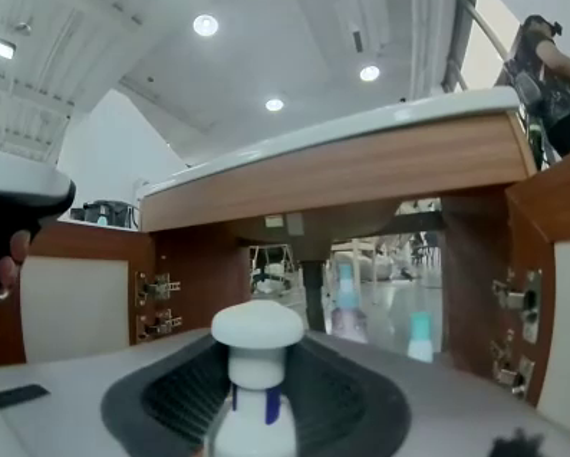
So how far away from us is the spot at pixel (404, 180) in this picture (meters)? Leave out the unit. Answer: 0.19
Camera distance of the spot at pixel (105, 71) (meters)? Leave out the unit. Answer: 1.62
Need depth of the spot at pixel (233, 265) from the camera. (Unit: meters) Leave out the unit. Answer: 0.60
Tell me the distance from the viewpoint to the spot at pixel (266, 53). (Unit: meters) Leave out the unit. Answer: 4.56
Where along the depth axis is the spot at pixel (253, 105), counting from the camera (meters)? Leave out the unit. Answer: 6.48
Does the spot at pixel (86, 132) fall at a range of less than 1.5 metres from the camera? (yes/no) Answer: no
